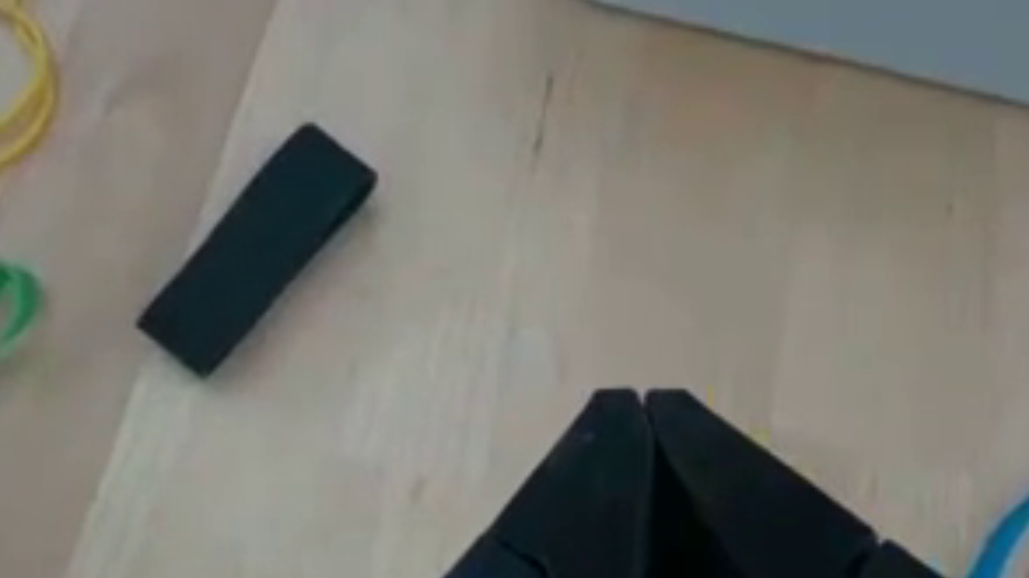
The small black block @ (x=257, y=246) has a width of 2.1 centimetres.
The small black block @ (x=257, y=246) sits 25.1 centimetres from the camera.
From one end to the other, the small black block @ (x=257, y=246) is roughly 6.0 centimetres.
